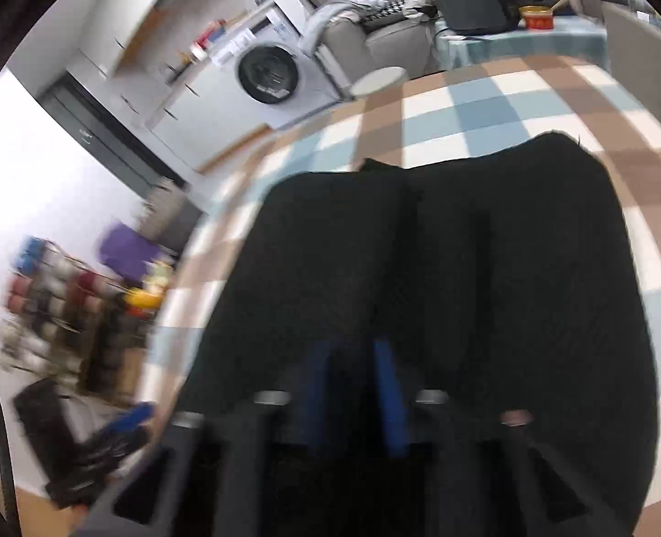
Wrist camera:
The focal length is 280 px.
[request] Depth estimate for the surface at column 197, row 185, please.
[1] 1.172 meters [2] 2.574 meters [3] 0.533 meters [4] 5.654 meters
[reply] 2
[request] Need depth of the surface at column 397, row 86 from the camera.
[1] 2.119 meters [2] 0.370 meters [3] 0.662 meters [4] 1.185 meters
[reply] 2
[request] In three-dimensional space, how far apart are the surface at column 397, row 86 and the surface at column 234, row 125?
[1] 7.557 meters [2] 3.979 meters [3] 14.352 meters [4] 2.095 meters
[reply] 4
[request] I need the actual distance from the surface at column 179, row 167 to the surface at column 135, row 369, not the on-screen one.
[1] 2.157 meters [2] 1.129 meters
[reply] 1
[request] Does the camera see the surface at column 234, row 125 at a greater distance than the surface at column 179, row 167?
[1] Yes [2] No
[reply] 2
